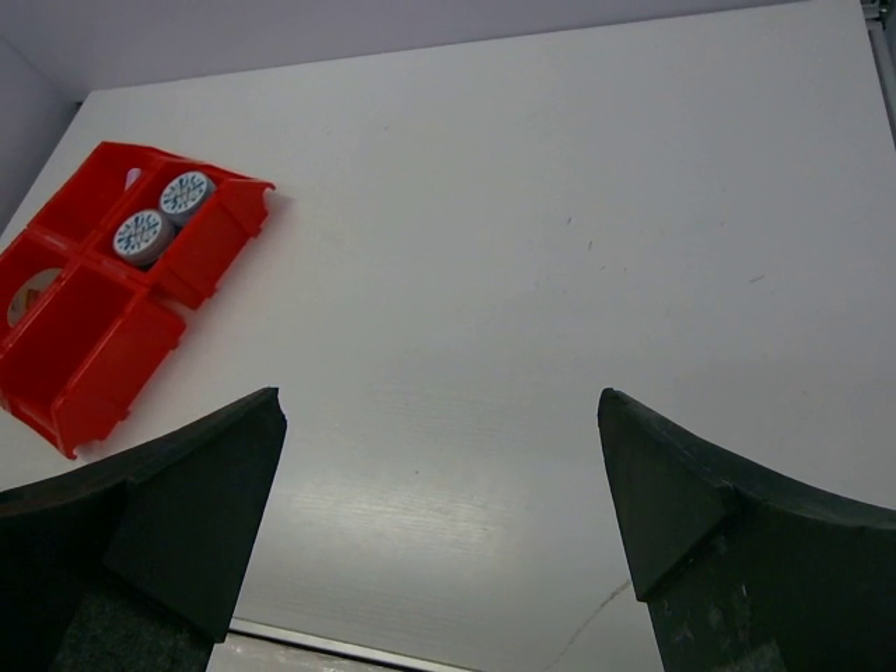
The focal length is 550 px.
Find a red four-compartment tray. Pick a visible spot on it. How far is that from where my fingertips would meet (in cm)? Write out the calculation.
Where the fingertips would meet: pixel (438, 402), depth ≈ 14.9 cm
Red four-compartment tray: pixel (60, 342), depth ≈ 58.8 cm
Ahead = object depth - fingertip depth = 58.8 - 14.9 = 43.9 cm
Right of the fingertips ≈ -42.7 cm
Down from the fingertips ≈ -0.8 cm
Distance = √(ahead² + right² + down²) = √(43.9² + (-42.7)² + (-0.8)²) = 61.2 cm
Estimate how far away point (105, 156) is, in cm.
68.6
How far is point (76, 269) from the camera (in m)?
0.58
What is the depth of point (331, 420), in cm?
51.5
